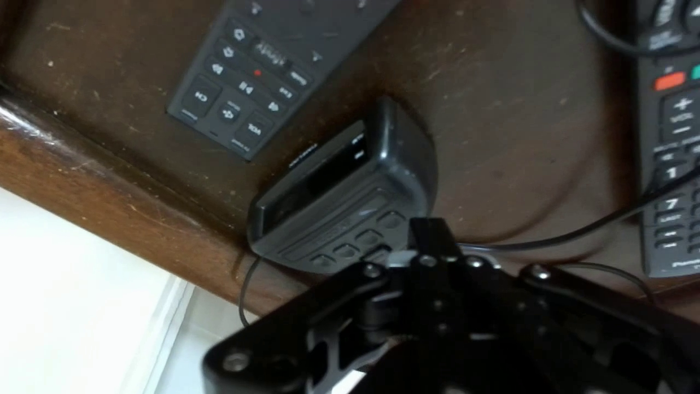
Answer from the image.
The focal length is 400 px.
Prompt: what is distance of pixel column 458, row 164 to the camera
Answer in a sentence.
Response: The depth of pixel column 458, row 164 is 0.208 meters.

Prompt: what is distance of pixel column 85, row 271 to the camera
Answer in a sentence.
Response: The depth of pixel column 85, row 271 is 1.240 meters.

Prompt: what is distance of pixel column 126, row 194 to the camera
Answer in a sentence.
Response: The depth of pixel column 126, row 194 is 0.216 meters.

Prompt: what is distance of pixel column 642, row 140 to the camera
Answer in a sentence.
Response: The depth of pixel column 642, row 140 is 0.163 meters.

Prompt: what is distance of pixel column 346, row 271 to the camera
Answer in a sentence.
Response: The depth of pixel column 346, row 271 is 0.120 meters.

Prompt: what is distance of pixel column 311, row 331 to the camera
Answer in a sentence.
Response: The depth of pixel column 311, row 331 is 0.094 meters.

